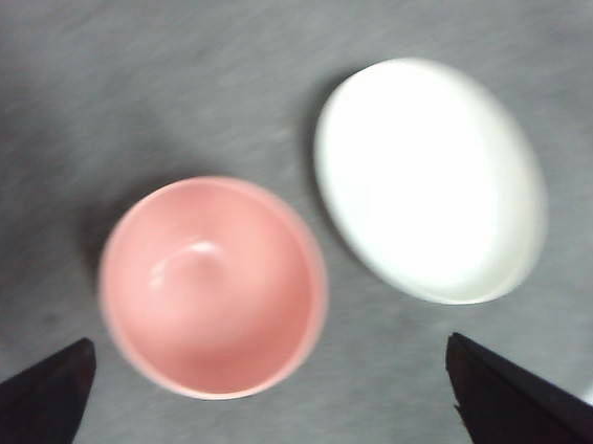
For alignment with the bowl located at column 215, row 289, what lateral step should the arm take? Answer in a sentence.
The lateral offset of the bowl located at column 215, row 289 from the gripper fingertips is 3.8 centimeters left.

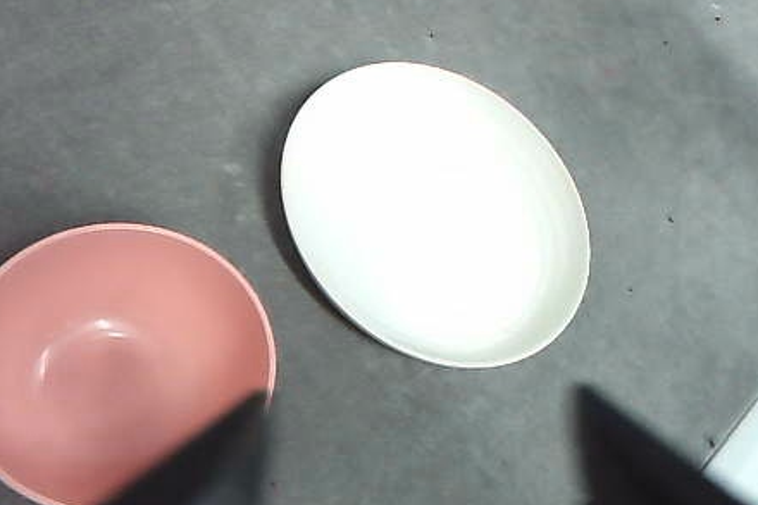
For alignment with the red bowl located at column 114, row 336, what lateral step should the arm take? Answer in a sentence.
The lateral offset of the red bowl located at column 114, row 336 from the gripper fingertips is 14.4 centimeters left.

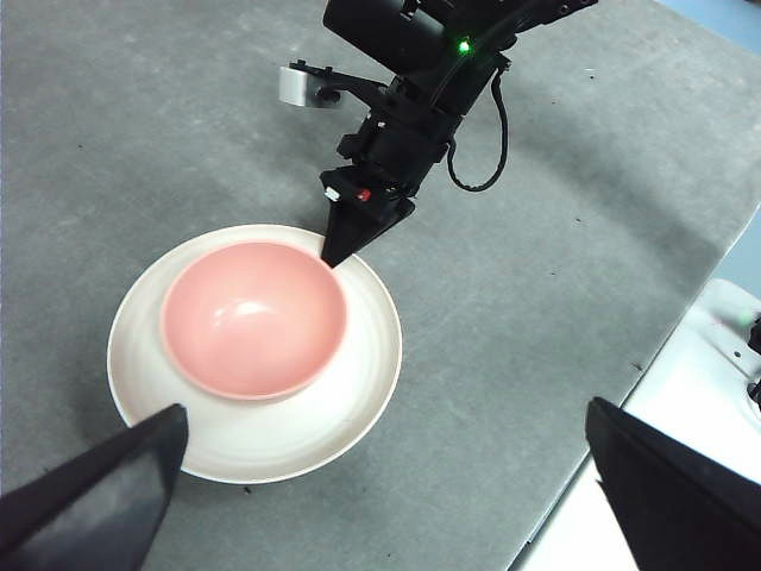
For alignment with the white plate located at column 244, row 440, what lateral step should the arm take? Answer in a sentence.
The lateral offset of the white plate located at column 244, row 440 from the gripper fingertips is 9.7 centimeters left.

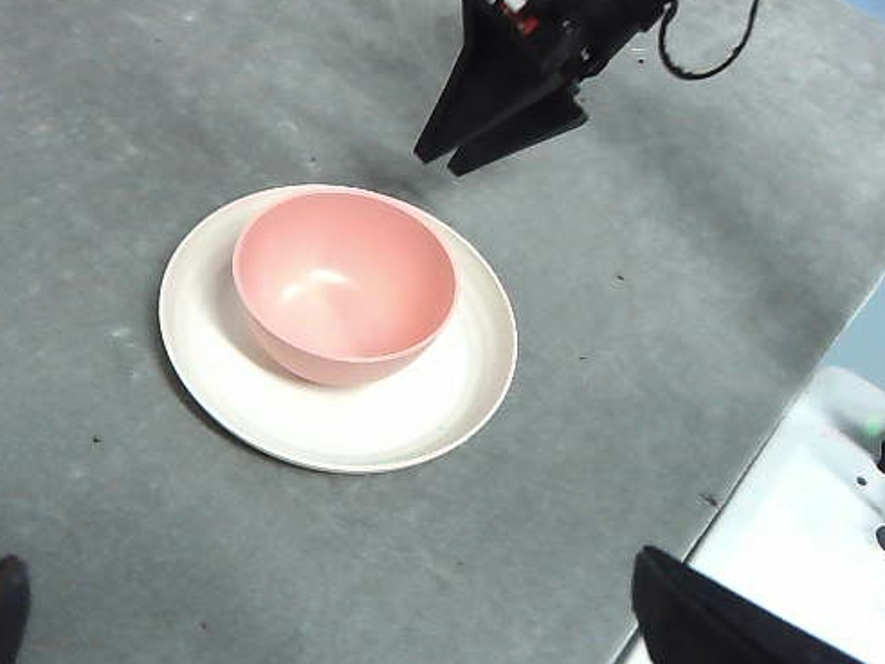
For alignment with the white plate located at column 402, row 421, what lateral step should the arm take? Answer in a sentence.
The lateral offset of the white plate located at column 402, row 421 from the gripper fingertips is 3.6 centimeters right.

